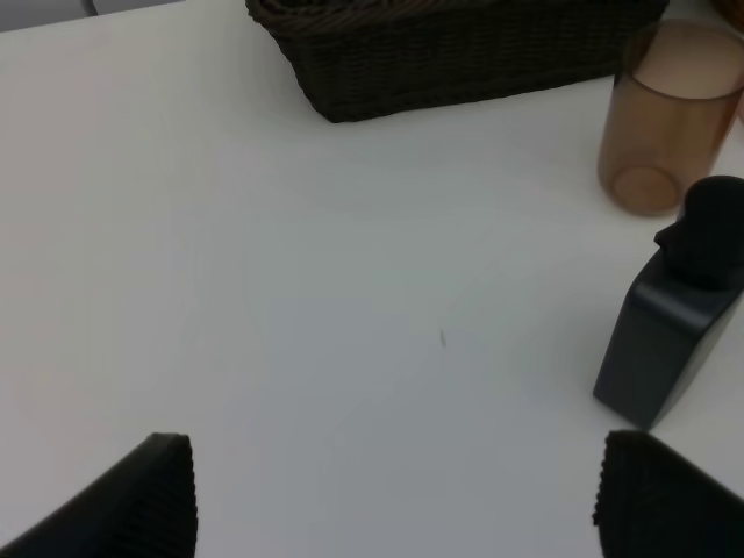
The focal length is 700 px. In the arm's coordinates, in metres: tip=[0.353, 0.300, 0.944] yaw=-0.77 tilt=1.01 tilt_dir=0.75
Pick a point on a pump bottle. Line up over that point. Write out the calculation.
Pump bottle: at (674, 337)
Going straight down, the gripper lands: below the picture
Offset right in the picture ≈ 0.124 m
Offset up in the picture ≈ 0.096 m
Picture right, in the arm's axes = (cos(yaw), sin(yaw)) = (cos(-0.77), sin(-0.77)) = (0.718, -0.696)
Picture up, in the arm's axes = (-sin(yaw), cos(yaw)) = (0.696, 0.718)
Move = offset right * picture right + offset up * picture up = 0.124 * (0.718, -0.696) + 0.096 * (0.696, 0.718) = (0.156, -0.017) m
New position = tip + move = (0.353, 0.300) + (0.156, -0.017) = (0.509, 0.283) m
Distance to move = sqrt(0.156^2 + (-0.017)^2) = 0.157 m
Already lined up (within 0.02 m)? 0.157 >= 0.02, so no
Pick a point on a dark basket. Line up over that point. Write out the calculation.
Dark basket: at (453, 48)
Going straight down, the gripper lands: below the picture
Offset right in the picture ≈ 0.060 m
Offset up in the picture ≈ 0.336 m
Picture right, in the arm's axes = (cos(yaw), sin(yaw)) = (cos(-0.77), sin(-0.77)) = (0.718, -0.696)
Picture up, in the arm's axes = (-sin(yaw), cos(yaw)) = (0.696, 0.718)
Move = offset right * picture right + offset up * picture up = 0.060 * (0.718, -0.696) + 0.336 * (0.696, 0.718) = (0.277, 0.199) m
New position = tip + move = (0.353, 0.300) + (0.277, 0.199) = (0.630, 0.499) m
Distance to move = sqrt(0.277^2 + 0.199^2) = 0.341 m
Already lined up (within 0.02 m)? 0.341 >= 0.02, so no
